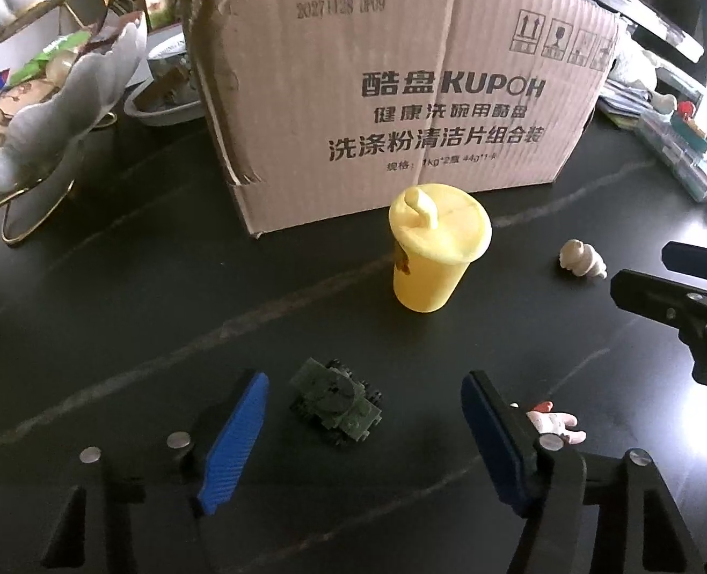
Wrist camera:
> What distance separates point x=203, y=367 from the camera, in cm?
15 centimetres
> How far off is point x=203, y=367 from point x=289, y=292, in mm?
60 millimetres
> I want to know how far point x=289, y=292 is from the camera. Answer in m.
0.17 metres
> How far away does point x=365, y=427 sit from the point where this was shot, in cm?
12 centimetres
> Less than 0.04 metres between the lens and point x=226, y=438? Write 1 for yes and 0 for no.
0
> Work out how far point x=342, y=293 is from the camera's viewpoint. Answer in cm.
17 centimetres
